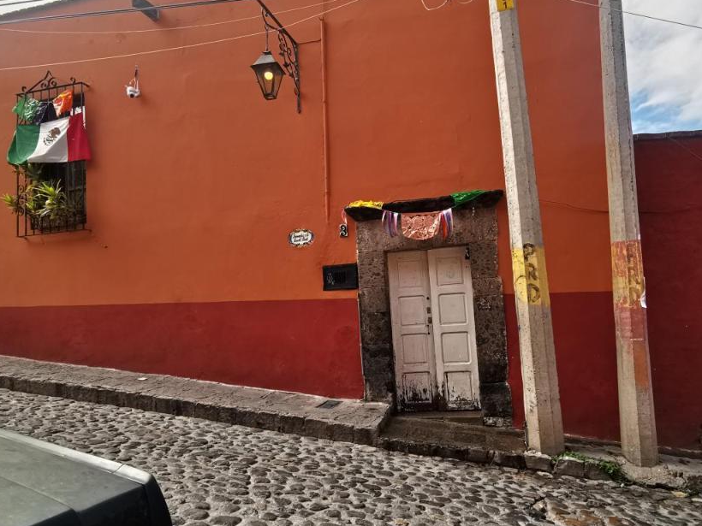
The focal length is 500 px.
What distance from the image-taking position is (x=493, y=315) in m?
5.76

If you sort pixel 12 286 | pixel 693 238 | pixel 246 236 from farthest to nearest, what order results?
pixel 12 286 → pixel 246 236 → pixel 693 238

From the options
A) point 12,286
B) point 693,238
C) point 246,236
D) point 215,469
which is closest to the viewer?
point 215,469

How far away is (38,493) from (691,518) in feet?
14.3

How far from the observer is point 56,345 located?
306 inches

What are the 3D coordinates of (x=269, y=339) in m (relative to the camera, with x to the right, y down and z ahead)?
(-1.06, 1.01, 6.62)

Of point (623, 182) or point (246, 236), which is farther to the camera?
point (246, 236)

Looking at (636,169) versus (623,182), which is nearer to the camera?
(623,182)

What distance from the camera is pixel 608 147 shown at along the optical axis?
15.5 ft

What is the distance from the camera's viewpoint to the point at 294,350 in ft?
21.4

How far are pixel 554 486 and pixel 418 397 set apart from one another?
2.21 m

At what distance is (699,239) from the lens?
17.6ft

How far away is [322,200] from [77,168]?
422 centimetres

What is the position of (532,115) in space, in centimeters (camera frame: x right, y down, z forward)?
(215, -173, 579)

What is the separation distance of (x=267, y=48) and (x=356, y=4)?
131cm

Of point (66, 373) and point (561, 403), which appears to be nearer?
point (561, 403)

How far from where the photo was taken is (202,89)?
7281 millimetres

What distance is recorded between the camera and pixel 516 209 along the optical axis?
4.73 meters

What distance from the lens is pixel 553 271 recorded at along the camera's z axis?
5615 mm

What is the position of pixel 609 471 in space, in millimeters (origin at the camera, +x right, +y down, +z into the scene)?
(2381, 1925, 4416)

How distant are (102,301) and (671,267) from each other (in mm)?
7586

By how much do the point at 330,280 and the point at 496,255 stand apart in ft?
6.86

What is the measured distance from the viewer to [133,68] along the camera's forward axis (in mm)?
7726
